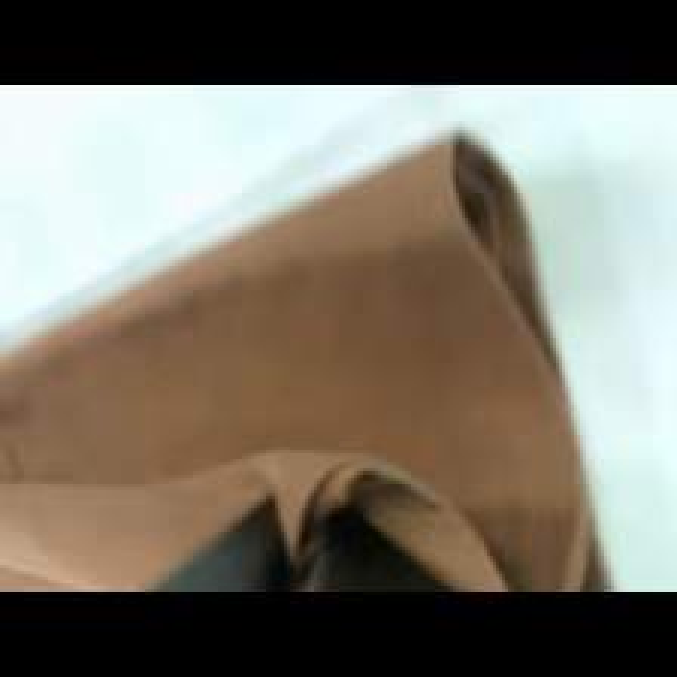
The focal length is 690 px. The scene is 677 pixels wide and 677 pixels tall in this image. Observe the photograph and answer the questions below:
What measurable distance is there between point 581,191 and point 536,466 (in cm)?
7.3

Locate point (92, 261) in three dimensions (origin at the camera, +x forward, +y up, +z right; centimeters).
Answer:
(31.8, 5.3, -9.3)

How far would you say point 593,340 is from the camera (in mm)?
186

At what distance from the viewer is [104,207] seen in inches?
11.88

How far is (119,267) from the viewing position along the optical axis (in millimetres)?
306

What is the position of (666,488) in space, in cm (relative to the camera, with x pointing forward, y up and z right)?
(18.6, -3.0, 9.9)

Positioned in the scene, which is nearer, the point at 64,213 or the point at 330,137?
the point at 330,137

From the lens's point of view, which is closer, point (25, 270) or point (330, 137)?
point (330, 137)

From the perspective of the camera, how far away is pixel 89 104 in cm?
28.9

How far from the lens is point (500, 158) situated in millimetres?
187

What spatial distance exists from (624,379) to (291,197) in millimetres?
119

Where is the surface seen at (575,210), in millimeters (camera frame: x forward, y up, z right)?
(178, 43, 72)

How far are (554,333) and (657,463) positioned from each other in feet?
0.144

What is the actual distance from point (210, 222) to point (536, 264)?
5.03 inches

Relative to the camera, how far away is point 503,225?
0.181m

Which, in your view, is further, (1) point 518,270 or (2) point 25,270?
(2) point 25,270

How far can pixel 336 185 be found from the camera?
0.221 metres

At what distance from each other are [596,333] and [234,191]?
134 mm

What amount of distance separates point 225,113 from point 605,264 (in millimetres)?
138

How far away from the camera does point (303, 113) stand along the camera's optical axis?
0.222 meters

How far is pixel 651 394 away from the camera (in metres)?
0.182
